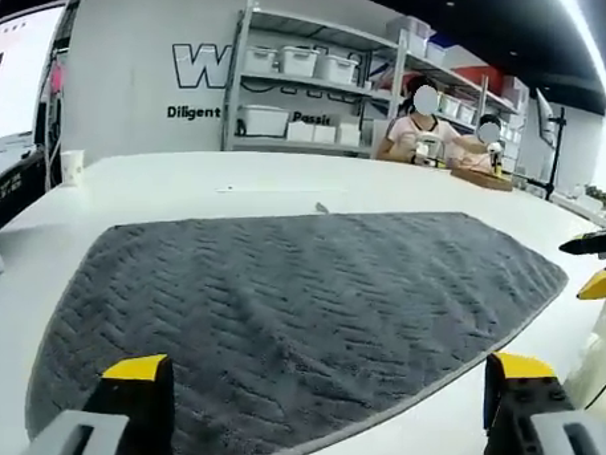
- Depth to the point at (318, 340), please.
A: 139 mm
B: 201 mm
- B
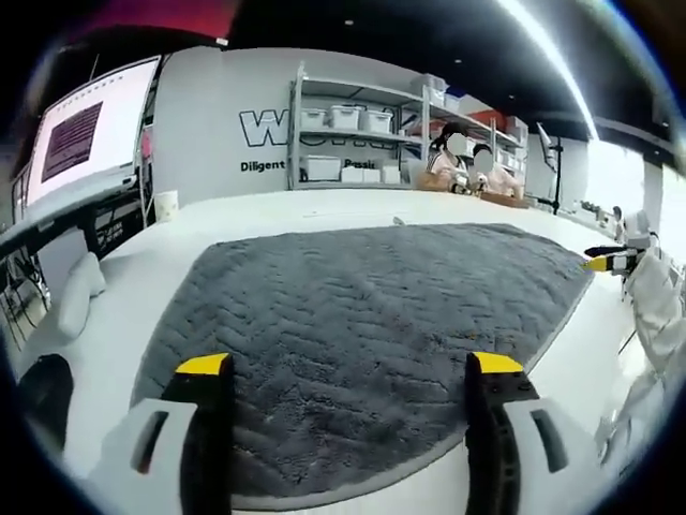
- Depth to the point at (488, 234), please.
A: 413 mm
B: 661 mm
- A
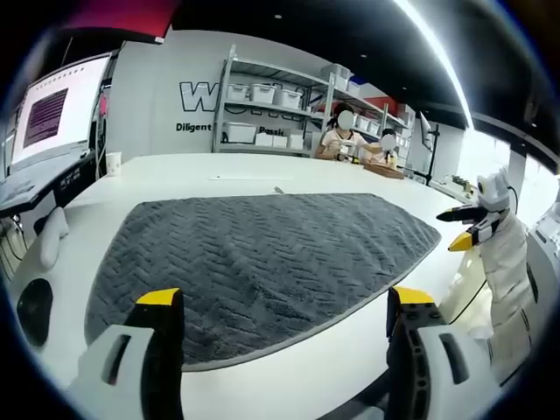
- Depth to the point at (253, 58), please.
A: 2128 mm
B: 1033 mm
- A
